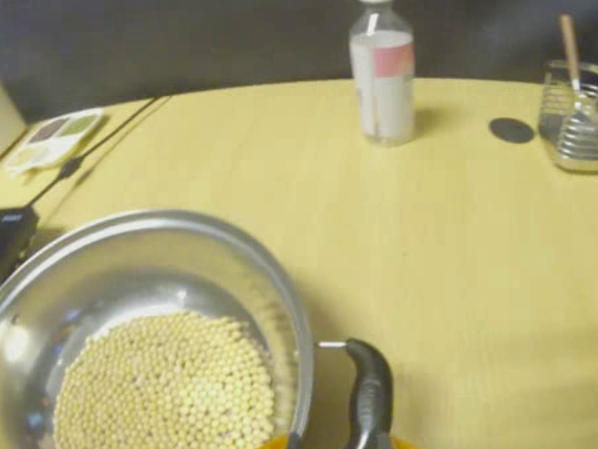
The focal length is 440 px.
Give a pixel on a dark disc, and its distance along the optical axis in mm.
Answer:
[510, 129], 458 mm

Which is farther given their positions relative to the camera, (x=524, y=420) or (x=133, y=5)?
(x=133, y=5)

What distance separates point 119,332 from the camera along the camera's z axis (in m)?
0.316

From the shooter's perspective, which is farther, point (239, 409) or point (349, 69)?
point (349, 69)

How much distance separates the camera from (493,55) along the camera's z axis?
0.514m

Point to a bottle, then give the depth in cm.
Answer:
(382, 61), 38.9 cm

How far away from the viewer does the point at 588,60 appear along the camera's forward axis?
18.43 inches

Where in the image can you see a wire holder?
(585, 116)

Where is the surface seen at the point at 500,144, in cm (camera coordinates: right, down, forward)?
(22.4, -10.8, 43.8)

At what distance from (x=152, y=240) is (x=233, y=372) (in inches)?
4.91

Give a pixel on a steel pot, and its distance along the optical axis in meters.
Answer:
(20, 363), 0.278 meters

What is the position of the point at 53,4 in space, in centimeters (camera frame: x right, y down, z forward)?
(-40.2, -41.2, 52.3)

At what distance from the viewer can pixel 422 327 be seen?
0.290 metres

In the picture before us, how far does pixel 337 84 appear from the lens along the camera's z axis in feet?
1.952

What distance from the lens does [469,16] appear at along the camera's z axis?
0.478 m

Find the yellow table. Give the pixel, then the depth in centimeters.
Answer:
(526, 309), 28.3 centimeters

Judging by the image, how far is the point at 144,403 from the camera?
268 mm

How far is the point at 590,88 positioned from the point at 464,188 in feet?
0.706

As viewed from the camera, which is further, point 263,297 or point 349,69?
point 349,69

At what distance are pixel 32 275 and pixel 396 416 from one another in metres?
0.299

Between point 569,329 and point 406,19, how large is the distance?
472 mm

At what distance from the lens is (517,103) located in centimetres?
50.2
